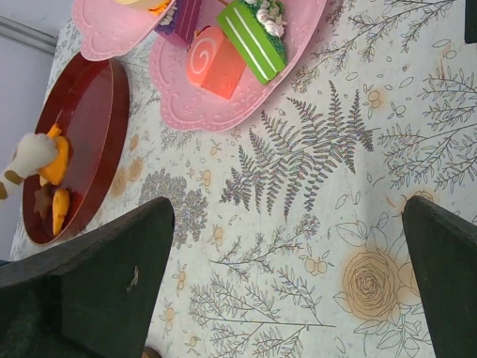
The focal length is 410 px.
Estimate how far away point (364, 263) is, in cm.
25.6
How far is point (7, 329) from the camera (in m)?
0.063
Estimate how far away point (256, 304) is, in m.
0.307
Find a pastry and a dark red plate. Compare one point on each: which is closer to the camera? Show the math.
Pastry: pixel (252, 22), depth ~ 33.3 cm
Dark red plate: pixel (85, 106), depth ~ 63.8 cm
Compare the depths: 33.3 < 63.8
Closer to the camera: pastry
